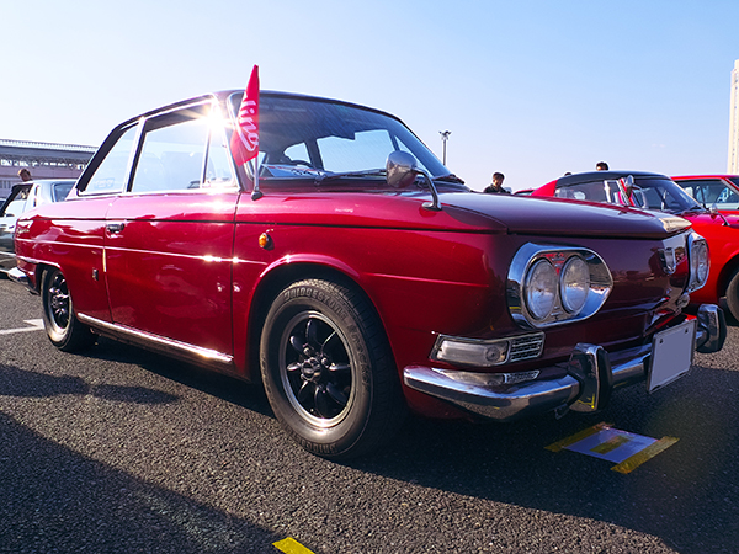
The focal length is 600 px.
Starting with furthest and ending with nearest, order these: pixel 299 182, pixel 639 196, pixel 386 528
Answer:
pixel 639 196 > pixel 299 182 > pixel 386 528

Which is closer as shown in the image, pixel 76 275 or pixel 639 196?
pixel 76 275

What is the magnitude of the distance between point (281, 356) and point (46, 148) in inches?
3102

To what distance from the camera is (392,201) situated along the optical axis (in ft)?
7.26

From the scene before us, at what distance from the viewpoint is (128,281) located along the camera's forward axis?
3.28m

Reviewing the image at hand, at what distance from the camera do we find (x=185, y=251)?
2.89 m

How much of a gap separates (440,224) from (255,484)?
1175mm

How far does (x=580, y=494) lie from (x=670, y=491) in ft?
1.06

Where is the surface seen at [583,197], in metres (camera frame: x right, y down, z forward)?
(2.12, -0.79, 5.96)

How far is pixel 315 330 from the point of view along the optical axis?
244 centimetres

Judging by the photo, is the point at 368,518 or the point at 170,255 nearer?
the point at 368,518

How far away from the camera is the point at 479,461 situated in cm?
244

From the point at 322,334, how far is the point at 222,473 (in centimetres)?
66

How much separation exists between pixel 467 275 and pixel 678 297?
1.16m

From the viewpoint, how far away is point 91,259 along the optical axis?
3.63 meters

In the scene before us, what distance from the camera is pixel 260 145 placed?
2.92 m

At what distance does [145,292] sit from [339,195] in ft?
4.41

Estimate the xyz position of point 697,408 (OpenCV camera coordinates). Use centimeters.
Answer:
(168, 67, 307)

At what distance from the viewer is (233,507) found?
81.0 inches

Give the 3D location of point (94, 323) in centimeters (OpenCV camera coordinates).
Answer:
(-170, 29, 372)

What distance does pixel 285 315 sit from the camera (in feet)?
8.18

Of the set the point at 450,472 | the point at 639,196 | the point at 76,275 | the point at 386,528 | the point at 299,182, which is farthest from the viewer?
the point at 639,196

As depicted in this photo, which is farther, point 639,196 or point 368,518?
point 639,196
